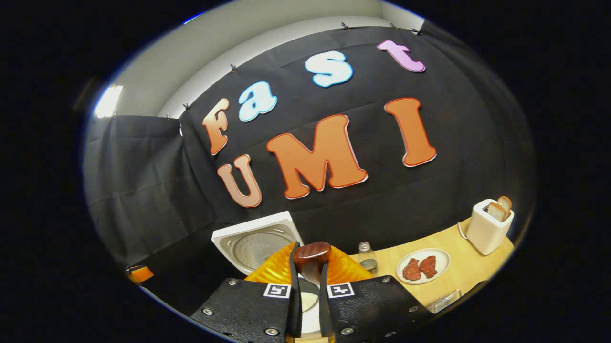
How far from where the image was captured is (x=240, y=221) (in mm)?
934

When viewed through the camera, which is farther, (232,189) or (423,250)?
(232,189)

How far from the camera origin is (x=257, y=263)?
1.228 feet

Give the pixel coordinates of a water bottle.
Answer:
(366, 257)

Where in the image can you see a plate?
(441, 259)

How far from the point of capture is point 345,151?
58.5cm

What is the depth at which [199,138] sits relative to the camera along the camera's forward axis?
2.873ft

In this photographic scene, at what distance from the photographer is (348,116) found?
55.8 centimetres

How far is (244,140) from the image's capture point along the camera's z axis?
725 millimetres

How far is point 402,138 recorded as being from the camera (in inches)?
20.11

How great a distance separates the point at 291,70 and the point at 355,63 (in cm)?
31.2

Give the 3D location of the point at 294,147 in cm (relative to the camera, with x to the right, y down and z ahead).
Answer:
(-5.5, -13.1, 64.1)

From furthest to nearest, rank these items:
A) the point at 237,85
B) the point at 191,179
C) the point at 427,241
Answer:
the point at 191,179 → the point at 237,85 → the point at 427,241

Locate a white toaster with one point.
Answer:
[487, 228]

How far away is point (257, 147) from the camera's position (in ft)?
2.310

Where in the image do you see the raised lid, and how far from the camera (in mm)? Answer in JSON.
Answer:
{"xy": [258, 243], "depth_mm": 363}

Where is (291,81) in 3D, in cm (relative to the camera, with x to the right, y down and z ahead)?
(-7.4, -50.2, 59.6)

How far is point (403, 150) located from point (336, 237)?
0.542m

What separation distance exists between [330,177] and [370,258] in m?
0.388

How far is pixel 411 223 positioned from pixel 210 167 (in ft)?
4.063

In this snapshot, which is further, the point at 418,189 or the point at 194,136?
the point at 194,136
